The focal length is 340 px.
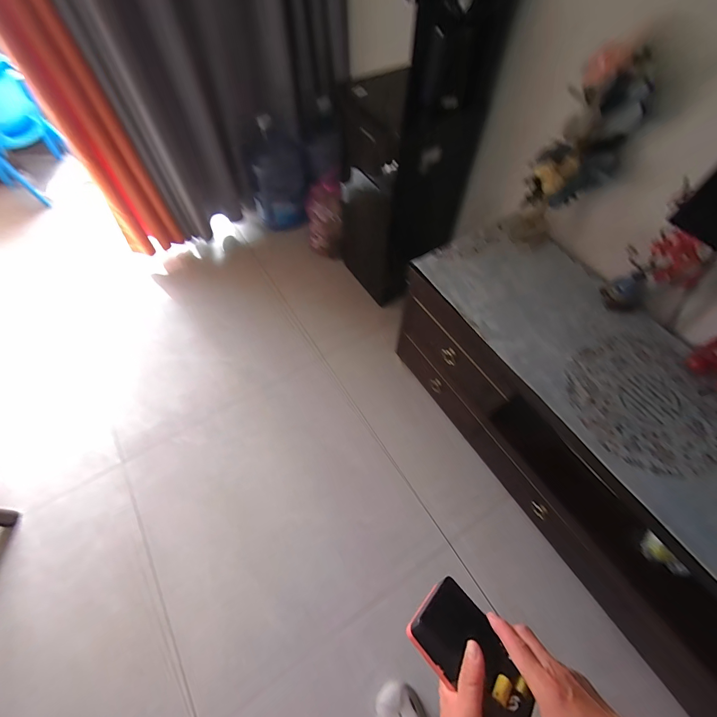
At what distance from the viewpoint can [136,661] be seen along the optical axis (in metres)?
0.841

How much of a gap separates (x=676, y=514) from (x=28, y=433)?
5.474ft

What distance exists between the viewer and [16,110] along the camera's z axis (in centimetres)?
147.3

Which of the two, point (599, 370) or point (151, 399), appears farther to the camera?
point (151, 399)

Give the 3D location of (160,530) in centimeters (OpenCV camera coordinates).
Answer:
(-56.8, 49.4, 97.5)

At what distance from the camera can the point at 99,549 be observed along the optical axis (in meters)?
0.952

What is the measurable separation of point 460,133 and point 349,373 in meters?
0.779

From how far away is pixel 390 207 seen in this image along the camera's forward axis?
1.048 meters

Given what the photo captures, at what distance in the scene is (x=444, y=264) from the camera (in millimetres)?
879

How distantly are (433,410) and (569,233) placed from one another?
62.1cm

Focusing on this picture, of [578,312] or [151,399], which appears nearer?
[578,312]

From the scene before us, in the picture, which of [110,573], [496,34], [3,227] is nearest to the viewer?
[496,34]

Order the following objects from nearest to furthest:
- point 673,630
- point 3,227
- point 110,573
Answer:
1. point 673,630
2. point 110,573
3. point 3,227

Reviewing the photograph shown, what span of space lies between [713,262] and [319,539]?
1.057 meters

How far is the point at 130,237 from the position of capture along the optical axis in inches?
53.38

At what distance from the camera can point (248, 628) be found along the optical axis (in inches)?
34.95

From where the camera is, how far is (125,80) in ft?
3.337

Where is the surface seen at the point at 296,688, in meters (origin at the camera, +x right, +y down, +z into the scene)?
(-0.153, 0.814, 0.838)

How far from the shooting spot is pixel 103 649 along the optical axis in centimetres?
84.4

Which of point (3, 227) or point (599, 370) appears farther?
point (3, 227)

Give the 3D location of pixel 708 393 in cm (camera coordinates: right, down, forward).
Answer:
(68.2, 6.9, 66.1)

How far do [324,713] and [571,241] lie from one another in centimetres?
127.6

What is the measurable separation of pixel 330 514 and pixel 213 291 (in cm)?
99.5
